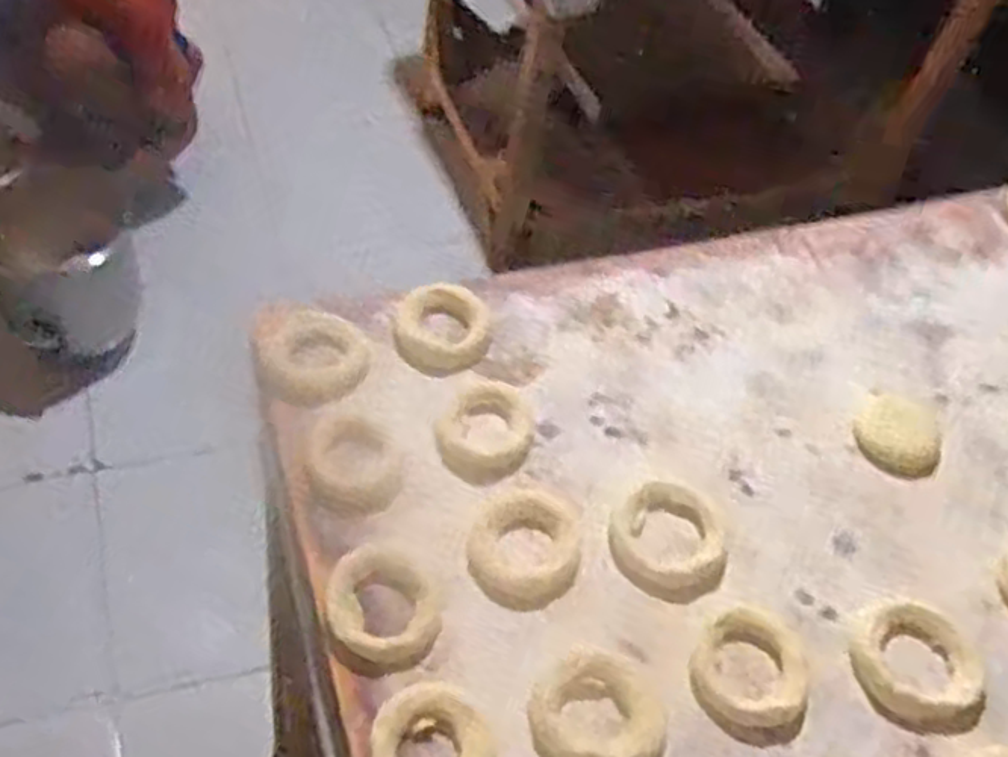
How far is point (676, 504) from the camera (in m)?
0.54
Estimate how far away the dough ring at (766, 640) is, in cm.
49.6
